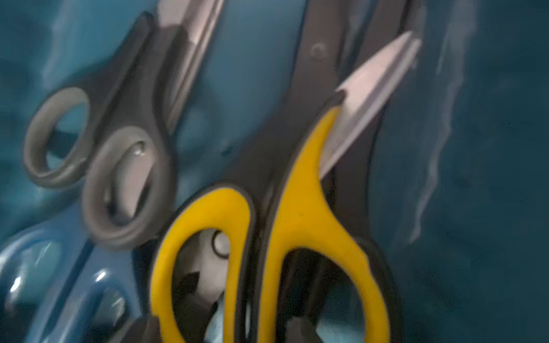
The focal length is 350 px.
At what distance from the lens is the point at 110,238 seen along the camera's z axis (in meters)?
0.10

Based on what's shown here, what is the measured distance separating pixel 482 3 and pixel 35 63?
15.1 cm

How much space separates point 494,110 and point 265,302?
85 mm

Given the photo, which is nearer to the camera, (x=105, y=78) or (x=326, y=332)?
(x=105, y=78)

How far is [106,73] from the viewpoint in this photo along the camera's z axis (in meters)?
0.10

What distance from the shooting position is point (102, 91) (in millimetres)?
103

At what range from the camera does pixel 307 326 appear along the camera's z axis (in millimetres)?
94

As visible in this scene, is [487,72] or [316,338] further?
[487,72]

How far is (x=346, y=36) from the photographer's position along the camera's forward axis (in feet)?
0.36

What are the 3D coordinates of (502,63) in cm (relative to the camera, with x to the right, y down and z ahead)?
(6.5, -3.0, 11.1)

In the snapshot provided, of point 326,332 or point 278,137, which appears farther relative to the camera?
point 326,332

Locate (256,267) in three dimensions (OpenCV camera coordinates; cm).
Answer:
(-0.6, 2.4, 9.7)

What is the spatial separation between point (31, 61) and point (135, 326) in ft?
0.30

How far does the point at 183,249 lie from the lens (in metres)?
0.10

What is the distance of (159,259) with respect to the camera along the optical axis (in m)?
0.10

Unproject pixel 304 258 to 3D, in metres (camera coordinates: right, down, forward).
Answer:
(0.008, 0.024, 0.107)

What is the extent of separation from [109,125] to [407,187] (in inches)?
3.95

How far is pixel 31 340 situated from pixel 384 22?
150 mm

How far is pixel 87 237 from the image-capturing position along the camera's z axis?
0.10m

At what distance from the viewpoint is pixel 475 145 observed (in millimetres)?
117

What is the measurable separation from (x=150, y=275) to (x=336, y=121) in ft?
0.22
